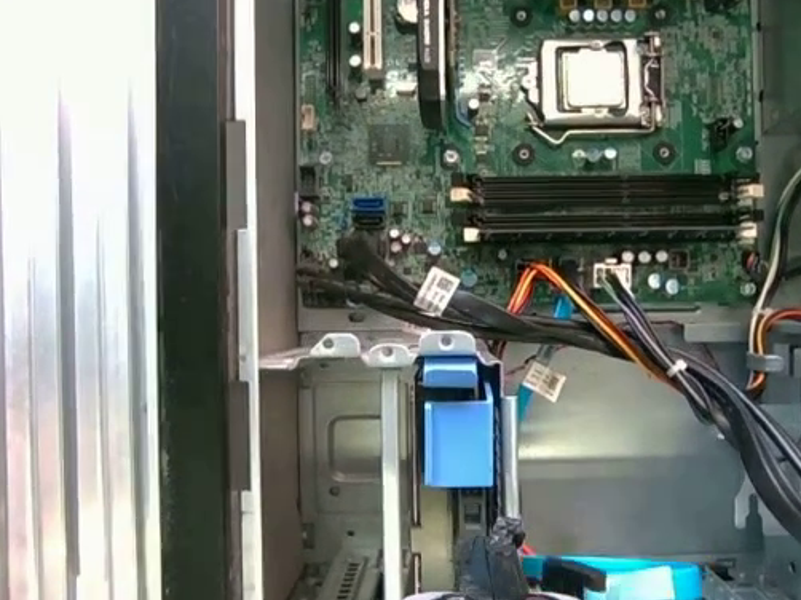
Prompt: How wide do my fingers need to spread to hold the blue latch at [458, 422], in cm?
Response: 2.2 centimetres

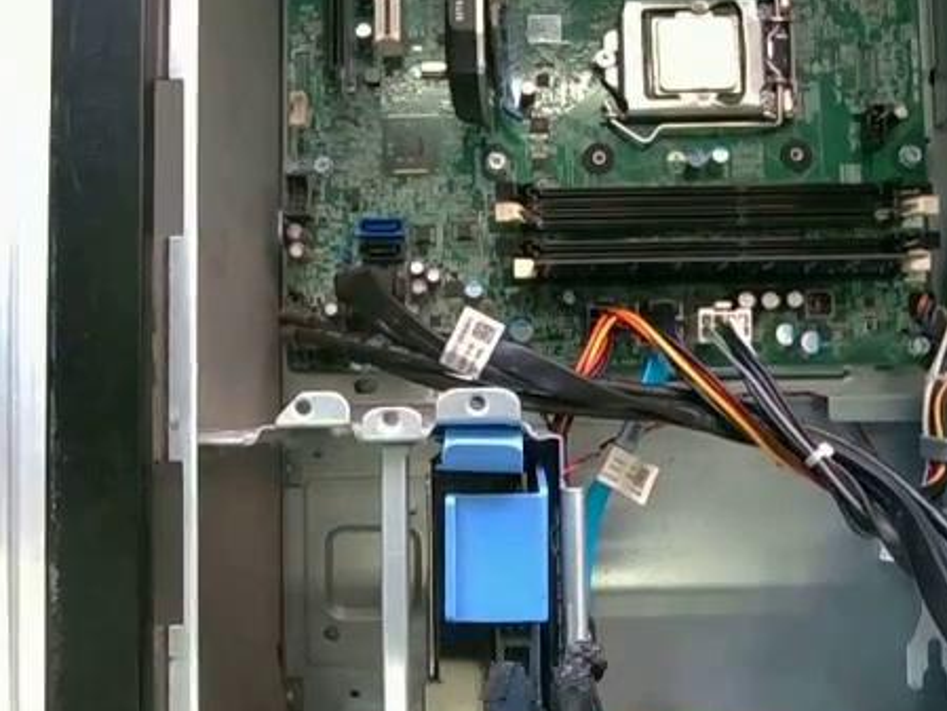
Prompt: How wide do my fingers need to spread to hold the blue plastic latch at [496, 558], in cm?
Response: 2.1 centimetres

